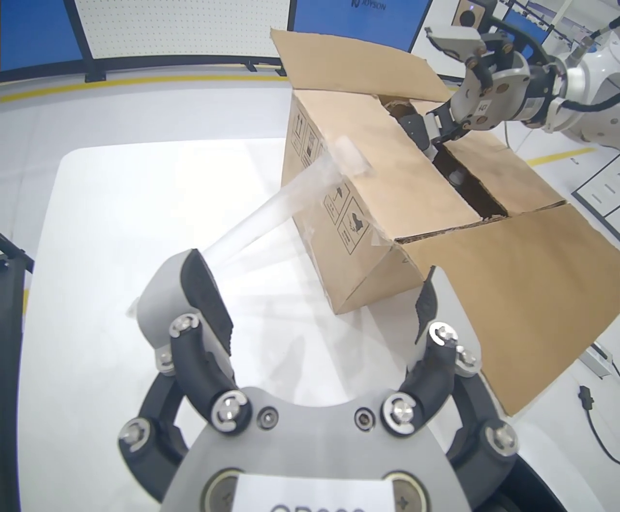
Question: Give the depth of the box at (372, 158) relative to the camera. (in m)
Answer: Depth: 0.225 m.

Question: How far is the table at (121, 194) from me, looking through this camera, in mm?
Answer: Close to 330 mm.

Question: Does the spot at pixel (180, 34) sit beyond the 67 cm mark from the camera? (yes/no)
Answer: Yes

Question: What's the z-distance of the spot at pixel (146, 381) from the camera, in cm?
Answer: It's 21.9 cm away.

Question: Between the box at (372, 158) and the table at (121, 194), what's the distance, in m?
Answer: About 0.359 m, straight-line.

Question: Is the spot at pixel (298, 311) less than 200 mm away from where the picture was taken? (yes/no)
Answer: No

